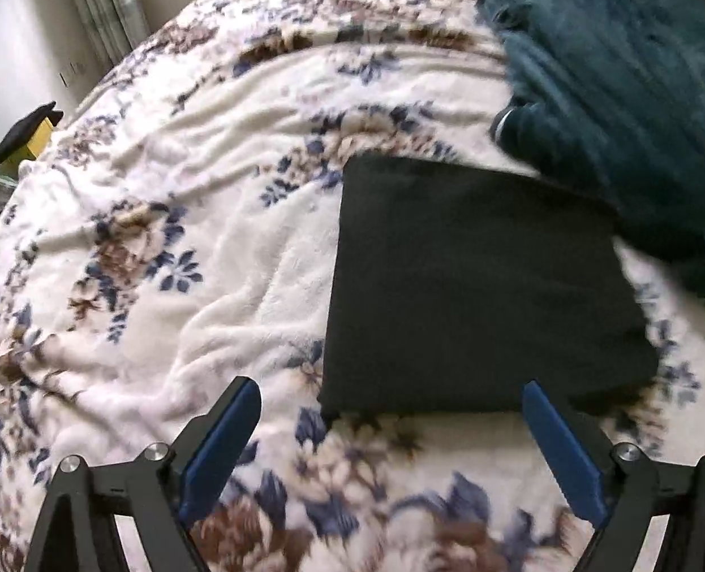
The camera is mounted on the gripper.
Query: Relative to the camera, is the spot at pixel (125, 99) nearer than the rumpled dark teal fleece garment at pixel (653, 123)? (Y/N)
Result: N.
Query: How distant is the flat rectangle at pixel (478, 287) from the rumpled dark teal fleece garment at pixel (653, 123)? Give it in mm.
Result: Roughly 327 mm in a straight line.
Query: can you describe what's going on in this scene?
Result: a dark, neatly folded piece of fabric lies on a cream blanket with a blue and brown flower pattern. a rumpled dark teal cloth sits at the upper right, and two gripper fingers with blue pads reach in from the bottom.
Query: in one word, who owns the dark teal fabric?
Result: unknown
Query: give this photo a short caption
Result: folded black cloth on a floral blanket
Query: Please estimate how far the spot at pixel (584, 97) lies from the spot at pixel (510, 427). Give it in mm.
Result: About 423 mm.
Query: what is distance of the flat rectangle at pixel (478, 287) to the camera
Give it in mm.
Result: Roughly 283 mm from the viewpoint.
